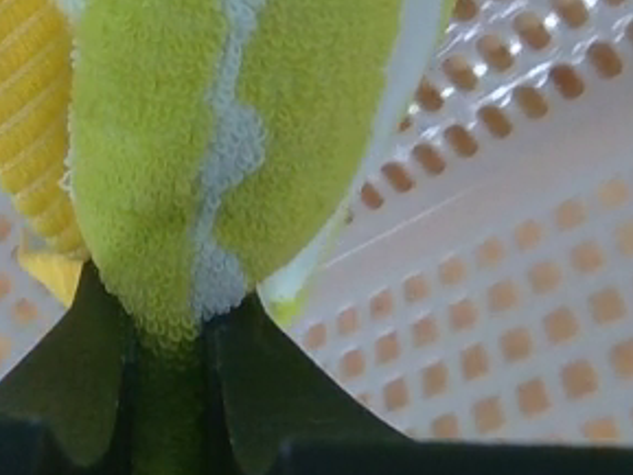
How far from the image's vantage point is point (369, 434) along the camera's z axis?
73 mm

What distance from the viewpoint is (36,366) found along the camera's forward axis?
0.09m

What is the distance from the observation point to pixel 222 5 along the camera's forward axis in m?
0.09

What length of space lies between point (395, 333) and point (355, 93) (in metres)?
0.14

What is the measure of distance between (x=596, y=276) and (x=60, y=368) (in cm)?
15.0

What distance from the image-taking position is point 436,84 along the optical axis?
21.3cm

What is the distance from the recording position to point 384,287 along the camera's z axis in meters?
0.24

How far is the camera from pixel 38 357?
0.300 ft

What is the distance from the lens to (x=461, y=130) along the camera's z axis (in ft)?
0.72

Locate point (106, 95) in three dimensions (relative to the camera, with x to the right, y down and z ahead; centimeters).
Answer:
(-2.4, -1.6, 9.5)

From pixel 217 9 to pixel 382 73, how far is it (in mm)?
23

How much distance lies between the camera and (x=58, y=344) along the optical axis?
0.10m

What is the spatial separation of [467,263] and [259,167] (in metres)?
0.14

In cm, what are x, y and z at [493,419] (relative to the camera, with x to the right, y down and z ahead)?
(3.9, 4.1, 20.7)

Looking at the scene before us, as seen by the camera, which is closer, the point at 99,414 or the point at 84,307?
the point at 99,414

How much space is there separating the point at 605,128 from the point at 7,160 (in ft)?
0.51

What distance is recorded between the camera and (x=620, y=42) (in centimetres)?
20.4

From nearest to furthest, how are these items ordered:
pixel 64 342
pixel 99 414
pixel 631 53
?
pixel 99 414
pixel 64 342
pixel 631 53

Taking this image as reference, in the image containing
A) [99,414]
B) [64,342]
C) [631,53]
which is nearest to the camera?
[99,414]

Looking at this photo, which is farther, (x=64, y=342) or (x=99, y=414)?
(x=64, y=342)

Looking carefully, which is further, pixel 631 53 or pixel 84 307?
pixel 631 53

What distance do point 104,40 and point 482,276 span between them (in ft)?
0.50

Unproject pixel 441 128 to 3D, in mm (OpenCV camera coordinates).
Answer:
(31, -28, 220)
